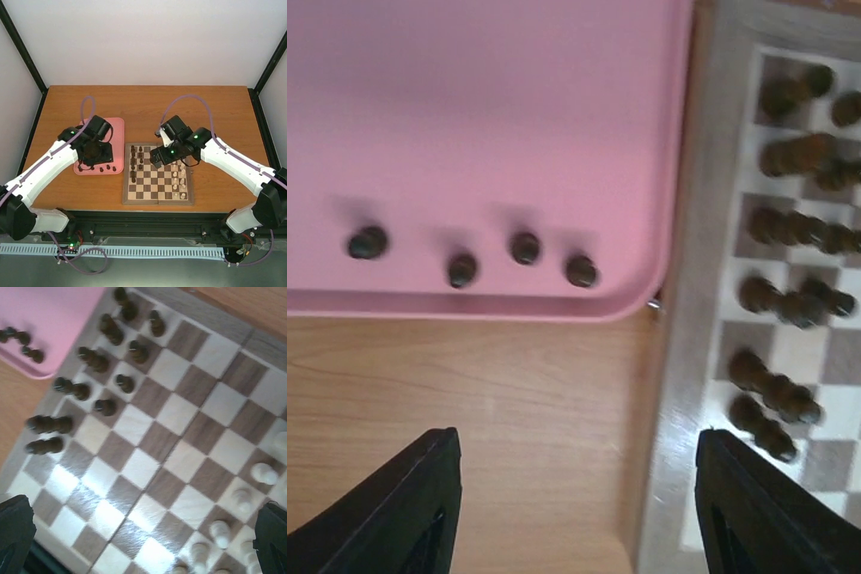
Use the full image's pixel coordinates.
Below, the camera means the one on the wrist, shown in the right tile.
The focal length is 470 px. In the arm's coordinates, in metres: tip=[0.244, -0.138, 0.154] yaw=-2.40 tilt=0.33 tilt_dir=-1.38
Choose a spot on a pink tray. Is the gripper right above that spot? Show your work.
Pink tray: pixel (439, 96)
Spot straight below the gripper: (531, 321)
Offset right in the picture ≈ -0.039 m
Offset up in the picture ≈ 0.102 m
Picture right, in the arm's axes = (cos(yaw), sin(yaw)) = (cos(-2.40), sin(-2.40)) = (-0.737, -0.675)
Picture up, in the arm's axes = (-sin(yaw), cos(yaw)) = (0.675, -0.737)
Move = offset right · picture right + offset up · picture up = -0.039 · (-0.737, -0.675) + 0.102 · (0.675, -0.737) = (0.098, -0.049) m
New position = tip + move = (0.244, -0.138) + (0.098, -0.049) = (0.342, -0.187) m
Distance to move = √(0.098² + (-0.049)²) = 0.110 m
Lined up (within 0.02 m)? 0.110 ≥ 0.02, so no
